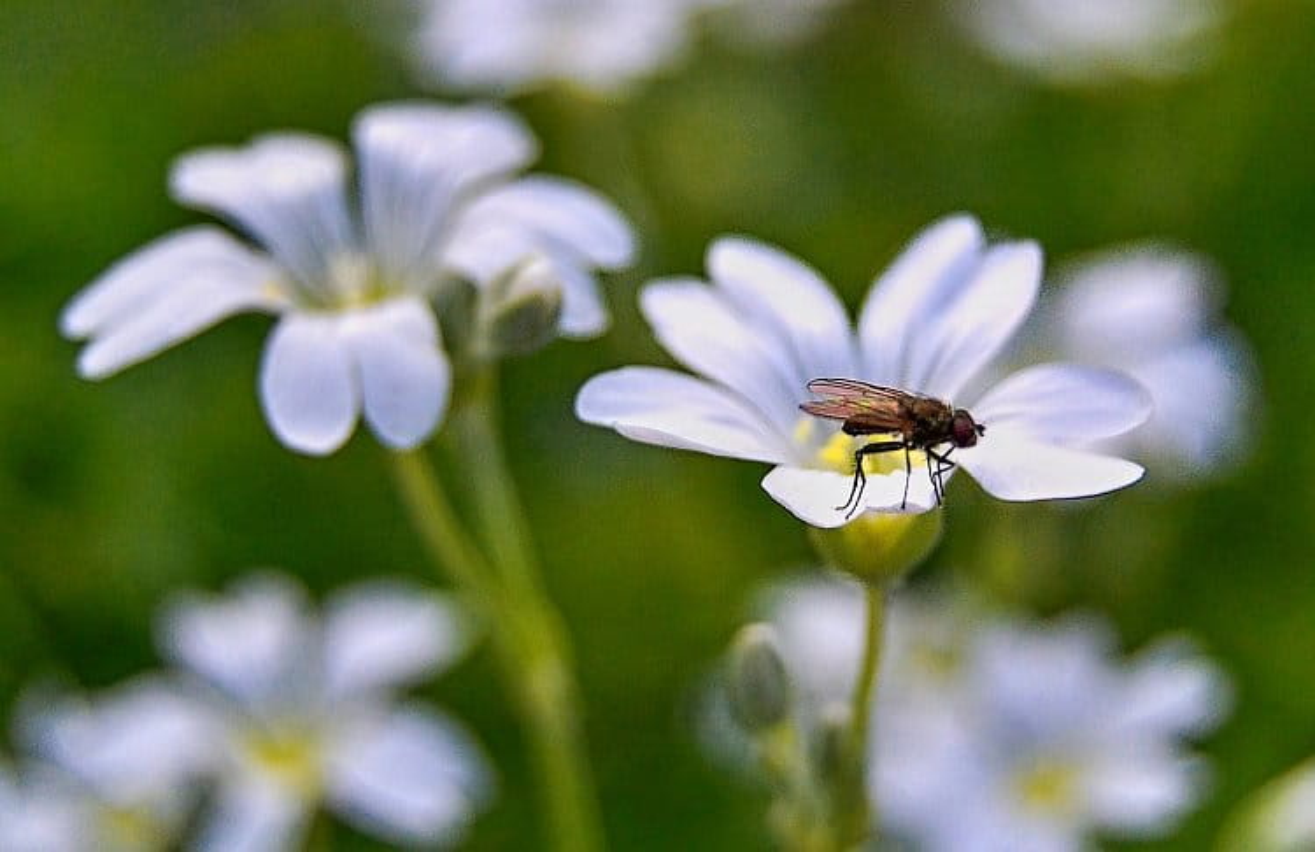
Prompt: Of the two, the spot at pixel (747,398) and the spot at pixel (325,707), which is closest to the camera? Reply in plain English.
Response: The spot at pixel (747,398).

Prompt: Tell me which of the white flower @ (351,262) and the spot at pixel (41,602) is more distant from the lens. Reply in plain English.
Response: I think the spot at pixel (41,602).

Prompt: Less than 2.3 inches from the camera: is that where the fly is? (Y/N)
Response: N.

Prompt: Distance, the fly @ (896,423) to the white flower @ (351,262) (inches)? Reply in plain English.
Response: It comes to 1.0 inches.

